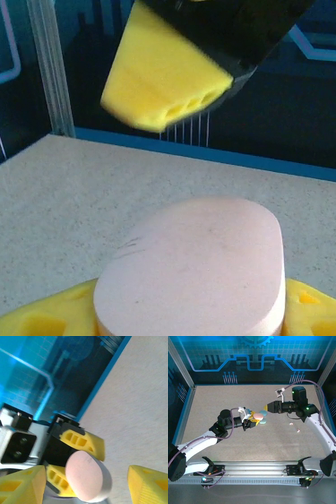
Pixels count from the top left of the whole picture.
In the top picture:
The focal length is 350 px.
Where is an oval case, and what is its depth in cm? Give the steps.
Pixel: (188, 292)
Endpoints: (94, 294), (285, 294)
Span in pixels = 285 - 94 = 191 px
Actual span: about 3.7 cm
Distance = focal length * actual span / span in pixels = 350 * 3.7 / 191 = 6.8 cm
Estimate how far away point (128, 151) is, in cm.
73.1
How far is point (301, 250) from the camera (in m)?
0.482
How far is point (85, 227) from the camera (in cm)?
52.3
